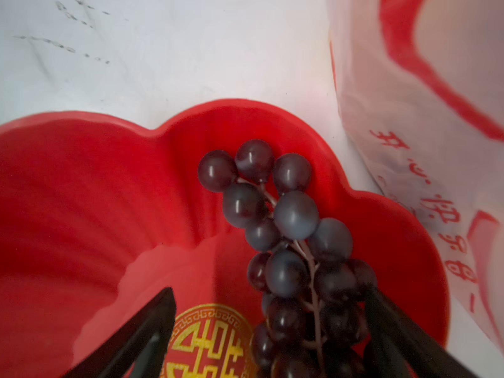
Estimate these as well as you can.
Alignment to the gold emblem, two components please: lateral and vertical. Measure in inches.
Jog 1.4 inches left and 2.0 inches down.
